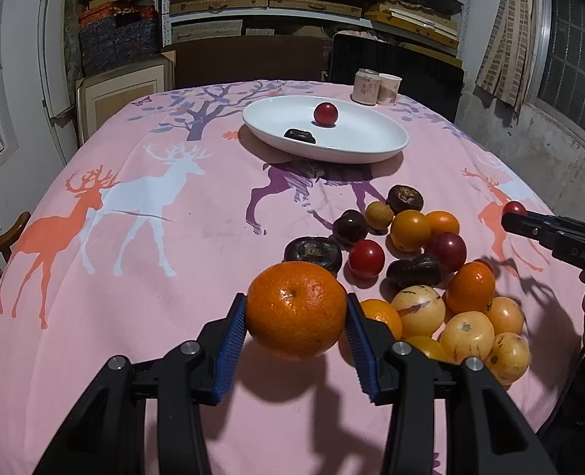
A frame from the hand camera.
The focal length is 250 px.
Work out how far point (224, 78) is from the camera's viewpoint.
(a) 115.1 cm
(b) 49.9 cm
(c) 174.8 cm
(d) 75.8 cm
a
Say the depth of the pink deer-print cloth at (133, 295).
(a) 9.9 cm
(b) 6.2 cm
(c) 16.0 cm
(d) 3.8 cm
c
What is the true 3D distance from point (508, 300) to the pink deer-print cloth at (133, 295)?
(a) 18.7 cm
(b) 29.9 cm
b
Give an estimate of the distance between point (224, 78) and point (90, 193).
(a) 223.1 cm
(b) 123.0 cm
b
